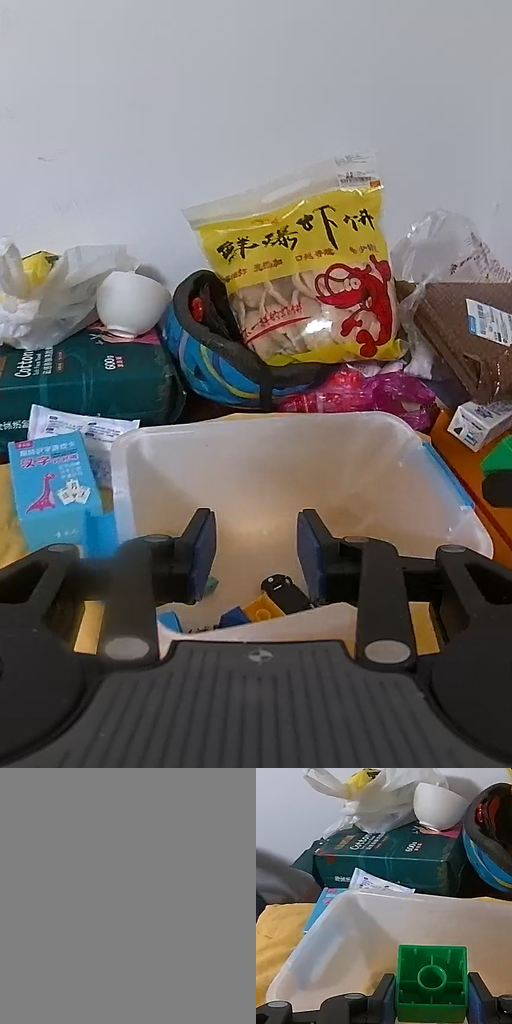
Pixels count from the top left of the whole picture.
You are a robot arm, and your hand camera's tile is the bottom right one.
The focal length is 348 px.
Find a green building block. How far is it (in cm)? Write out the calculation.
Pixel: (431, 984)
Endpoints: (430, 1023), (432, 945)
Size in the image = √((432 − 430)² + (1023 − 945)²) = 78 px
True size ≈ 3.1 cm
Depth = focal length × true size ÷ size in the image = 348 × 3.1 ÷ 78 = 13.8 cm
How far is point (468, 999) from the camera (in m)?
0.118
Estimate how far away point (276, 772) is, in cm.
75.8
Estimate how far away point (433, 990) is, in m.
0.121
